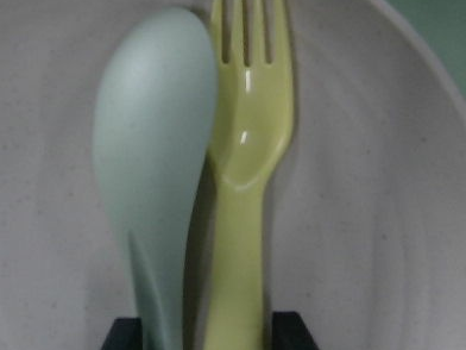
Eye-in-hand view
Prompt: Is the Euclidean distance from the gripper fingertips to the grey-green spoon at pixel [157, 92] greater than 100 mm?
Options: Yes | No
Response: No

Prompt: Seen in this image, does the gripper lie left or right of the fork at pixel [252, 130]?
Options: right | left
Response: left

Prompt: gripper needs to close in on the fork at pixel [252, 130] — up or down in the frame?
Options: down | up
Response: up

